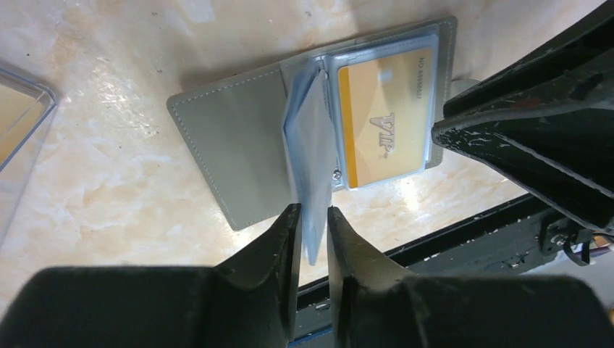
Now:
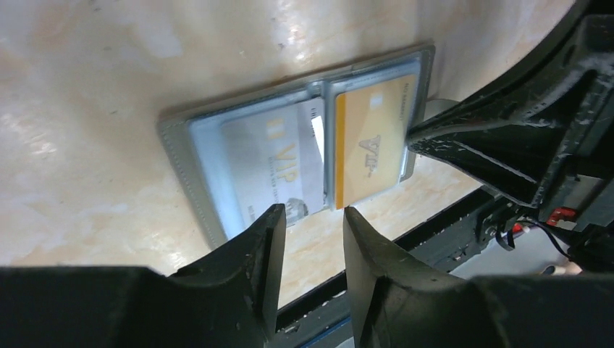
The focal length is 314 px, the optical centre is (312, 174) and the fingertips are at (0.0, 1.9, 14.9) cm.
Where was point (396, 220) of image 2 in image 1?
[437, 209]
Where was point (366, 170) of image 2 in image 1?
[380, 150]
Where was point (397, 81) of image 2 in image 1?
[408, 55]
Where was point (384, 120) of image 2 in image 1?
[398, 97]
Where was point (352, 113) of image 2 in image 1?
[357, 88]
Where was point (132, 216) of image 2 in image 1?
[175, 167]
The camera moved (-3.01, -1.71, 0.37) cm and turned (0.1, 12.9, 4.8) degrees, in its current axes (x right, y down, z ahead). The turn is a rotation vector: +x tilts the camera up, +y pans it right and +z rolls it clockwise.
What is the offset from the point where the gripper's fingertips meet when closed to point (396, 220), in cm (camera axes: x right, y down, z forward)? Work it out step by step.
Match in image 1: (437, 209)
Lens distortion: small
Corrected for the turn = (437, 209) rotated by (-0.1, -12.9, -4.8) degrees = (363, 200)
Parallax in x = 363 - 396 = -33 px
Pixels from centre = 363 - 312 = 51 px
Depth = (focal length * move right - pixels from centre * move ahead) / parallax = (314 * (-3.01) - 51 * 0.37) / (-33) = (-945.14 - 18.87) / (-33) = -964.01 / (-33) = 29.2 cm
Right of the camera = (x - centre x) * depth / focal length = (396 - 312) * 29.2 / 314 = 7.8 cm
Down from the camera = (y - centre y) * depth / focal length = (220 - 174) * 29.2 / 314 = 4.3 cm
From the fingertips = (right, down, depth) - fingertips = (7.8, 4.3, 29.2) - (0.0, 1.9, 14.9) = (7.8, 2.4, 14.3) cm
Between the fingers? no
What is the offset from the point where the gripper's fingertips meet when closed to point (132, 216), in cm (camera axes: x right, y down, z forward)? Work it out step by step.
Match in image 1: (175, 167)
Lens distortion: small
Corrected for the turn = (175, 167) rotated by (-0.1, -12.9, -4.8) degrees = (80, 183)
Parallax in x = 80 - 132 = -52 px
Pixels from centre = 80 - 312 = -232 px
Depth = (focal length * move right - pixels from centre * move ahead) / parallax = (314 * (-3.01) - (-232) * 0.37) / (-52) = (-945.14 - (-85.84)) / (-52) = -859.3 / (-52) = 16.5 cm
Right of the camera = (x - centre x) * depth / focal length = (132 - 312) * 16.5 / 314 = -9.5 cm
Down from the camera = (y - centre y) * depth / focal length = (216 - 174) * 16.5 / 314 = 2.2 cm
From the fingertips = (right, down, depth) - fingertips = (-9.5, 2.2, 16.5) - (0.0, 1.9, 14.9) = (-9.5, 0.3, 1.6) cm
Between the fingers? no
